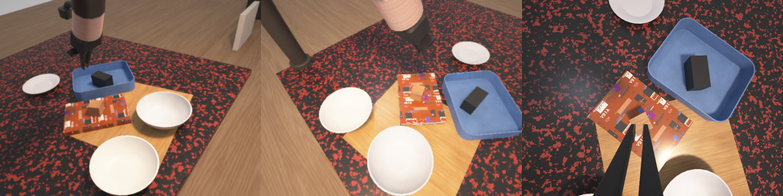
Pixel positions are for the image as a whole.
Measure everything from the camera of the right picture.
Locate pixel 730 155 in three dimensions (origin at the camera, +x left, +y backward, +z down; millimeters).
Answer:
(-200, -320, 146)

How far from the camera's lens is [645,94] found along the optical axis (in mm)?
302

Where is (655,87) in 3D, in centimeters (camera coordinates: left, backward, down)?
(-0.9, -32.3, -2.7)

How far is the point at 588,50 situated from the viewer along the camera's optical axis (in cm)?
31.8

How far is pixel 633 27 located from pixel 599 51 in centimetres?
11.3

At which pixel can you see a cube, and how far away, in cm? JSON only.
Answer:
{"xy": [640, 123], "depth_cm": 25.6}

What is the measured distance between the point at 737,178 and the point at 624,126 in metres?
0.311

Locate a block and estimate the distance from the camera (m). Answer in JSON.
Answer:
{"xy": [697, 73], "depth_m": 0.286}

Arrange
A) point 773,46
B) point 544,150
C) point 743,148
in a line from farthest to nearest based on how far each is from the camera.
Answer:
point 773,46 > point 743,148 > point 544,150

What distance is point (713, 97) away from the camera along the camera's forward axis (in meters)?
0.331

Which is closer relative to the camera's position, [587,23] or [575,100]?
[575,100]

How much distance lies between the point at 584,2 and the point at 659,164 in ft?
1.481

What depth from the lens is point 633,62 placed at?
1.067 feet

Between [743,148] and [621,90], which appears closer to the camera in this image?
[621,90]

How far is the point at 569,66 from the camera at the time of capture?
30.9 centimetres

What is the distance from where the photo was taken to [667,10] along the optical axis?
35.3 centimetres

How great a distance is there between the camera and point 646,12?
342 mm

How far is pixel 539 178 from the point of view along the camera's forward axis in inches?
10.78

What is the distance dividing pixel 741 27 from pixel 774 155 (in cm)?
36.7

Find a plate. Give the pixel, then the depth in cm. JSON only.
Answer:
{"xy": [637, 10], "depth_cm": 34.0}

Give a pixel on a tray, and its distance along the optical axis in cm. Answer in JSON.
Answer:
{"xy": [721, 69], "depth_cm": 34.3}

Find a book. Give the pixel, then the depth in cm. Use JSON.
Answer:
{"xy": [633, 104], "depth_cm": 29.6}
